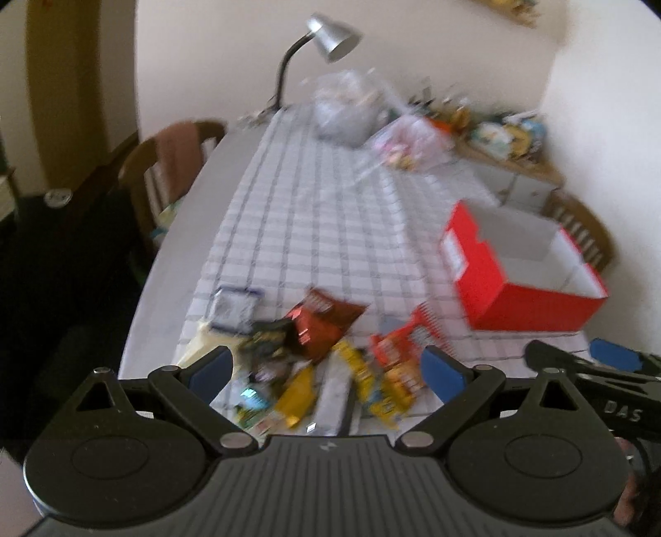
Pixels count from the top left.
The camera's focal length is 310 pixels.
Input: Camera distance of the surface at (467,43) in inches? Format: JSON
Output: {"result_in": 36.0}
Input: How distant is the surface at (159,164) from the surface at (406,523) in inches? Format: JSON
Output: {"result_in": 38.6}
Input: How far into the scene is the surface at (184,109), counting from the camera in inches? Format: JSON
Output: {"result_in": 40.7}
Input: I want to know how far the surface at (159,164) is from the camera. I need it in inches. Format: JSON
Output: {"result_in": 30.8}
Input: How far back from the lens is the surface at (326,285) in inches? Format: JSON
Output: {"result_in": 17.7}
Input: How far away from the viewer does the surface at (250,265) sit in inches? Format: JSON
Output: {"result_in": 17.9}
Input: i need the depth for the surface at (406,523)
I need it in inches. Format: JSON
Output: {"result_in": 1.4}
